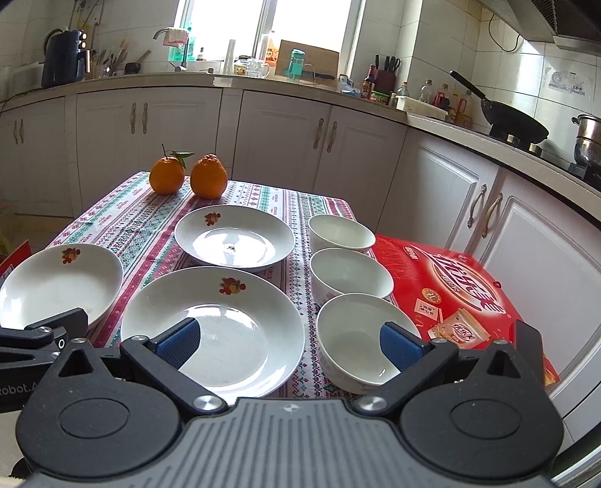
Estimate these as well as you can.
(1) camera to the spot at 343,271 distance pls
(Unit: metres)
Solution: 0.386 metres
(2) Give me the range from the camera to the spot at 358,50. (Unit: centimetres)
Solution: 130.8 centimetres
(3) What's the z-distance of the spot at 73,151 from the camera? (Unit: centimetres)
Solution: 101.0 centimetres
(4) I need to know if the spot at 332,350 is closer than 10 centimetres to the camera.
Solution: No
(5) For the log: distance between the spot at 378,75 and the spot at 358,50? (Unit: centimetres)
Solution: 21.7 centimetres
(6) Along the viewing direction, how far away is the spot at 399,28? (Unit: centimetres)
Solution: 120.8 centimetres
